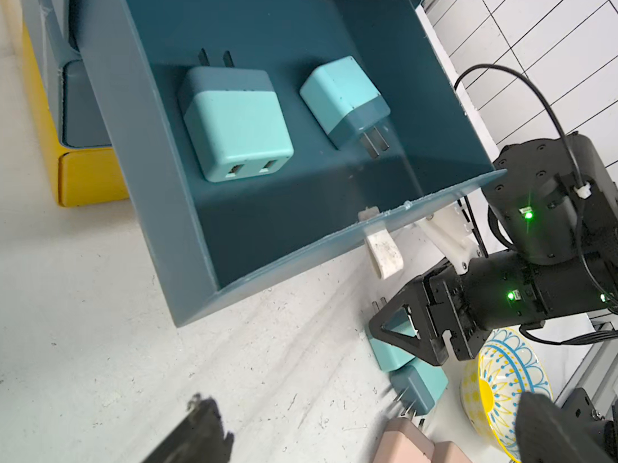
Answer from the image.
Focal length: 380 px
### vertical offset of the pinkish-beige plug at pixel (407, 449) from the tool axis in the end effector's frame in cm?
23.8 down

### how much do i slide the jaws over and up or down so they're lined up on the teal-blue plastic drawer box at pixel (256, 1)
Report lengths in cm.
6.3 left, 8.3 up

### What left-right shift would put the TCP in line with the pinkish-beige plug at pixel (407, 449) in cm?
4.0 right

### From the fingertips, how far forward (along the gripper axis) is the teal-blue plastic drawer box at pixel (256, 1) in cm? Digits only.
19.5

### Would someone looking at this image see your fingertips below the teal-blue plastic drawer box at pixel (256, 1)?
yes

